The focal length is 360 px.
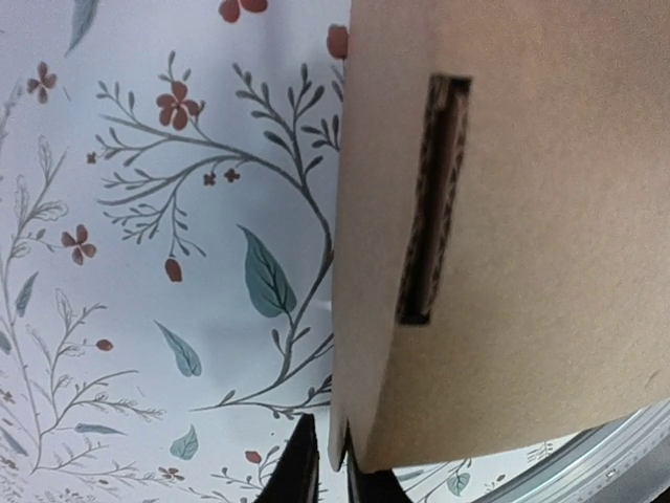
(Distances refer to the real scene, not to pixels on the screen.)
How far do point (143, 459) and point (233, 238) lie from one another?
0.140 m

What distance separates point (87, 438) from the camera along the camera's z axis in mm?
139

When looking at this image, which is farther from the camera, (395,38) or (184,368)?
(184,368)

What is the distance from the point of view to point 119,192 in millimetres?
94

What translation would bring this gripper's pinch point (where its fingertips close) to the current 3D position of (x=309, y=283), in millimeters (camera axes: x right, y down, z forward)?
(-7, -41, 18)

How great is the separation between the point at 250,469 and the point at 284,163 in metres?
0.147

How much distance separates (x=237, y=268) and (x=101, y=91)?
68 millimetres

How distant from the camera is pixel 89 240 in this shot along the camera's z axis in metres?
0.099

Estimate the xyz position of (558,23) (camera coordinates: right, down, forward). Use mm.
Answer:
(28, -27, 32)

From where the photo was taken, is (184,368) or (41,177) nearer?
(41,177)

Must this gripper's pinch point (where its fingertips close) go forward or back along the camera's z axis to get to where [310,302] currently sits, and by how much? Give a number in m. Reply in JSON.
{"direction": "forward", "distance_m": 0.020}

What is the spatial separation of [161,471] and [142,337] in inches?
3.81

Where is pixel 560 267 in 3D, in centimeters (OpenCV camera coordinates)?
(3.3, 0.3, 4.4)

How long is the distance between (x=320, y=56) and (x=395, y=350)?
0.075m

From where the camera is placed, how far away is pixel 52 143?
0.280 feet

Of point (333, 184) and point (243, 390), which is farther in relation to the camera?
point (243, 390)

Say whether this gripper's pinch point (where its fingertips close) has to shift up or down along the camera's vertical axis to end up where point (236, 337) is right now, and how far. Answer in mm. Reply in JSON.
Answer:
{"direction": "up", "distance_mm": 21}

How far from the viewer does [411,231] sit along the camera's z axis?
1.62 inches

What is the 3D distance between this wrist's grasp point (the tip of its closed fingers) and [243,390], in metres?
0.049

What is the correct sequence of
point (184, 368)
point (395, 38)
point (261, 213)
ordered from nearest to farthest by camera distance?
point (395, 38)
point (261, 213)
point (184, 368)

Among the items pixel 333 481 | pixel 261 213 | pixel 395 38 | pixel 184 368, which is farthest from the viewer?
pixel 184 368

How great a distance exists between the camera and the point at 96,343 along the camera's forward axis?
115 millimetres

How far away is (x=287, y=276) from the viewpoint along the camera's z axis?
109 millimetres

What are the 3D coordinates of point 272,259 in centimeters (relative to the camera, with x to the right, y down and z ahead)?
(-1.8, 0.4, 10.6)

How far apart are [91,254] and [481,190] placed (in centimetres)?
11.6

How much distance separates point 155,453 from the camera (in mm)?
144

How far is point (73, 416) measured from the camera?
0.132 m
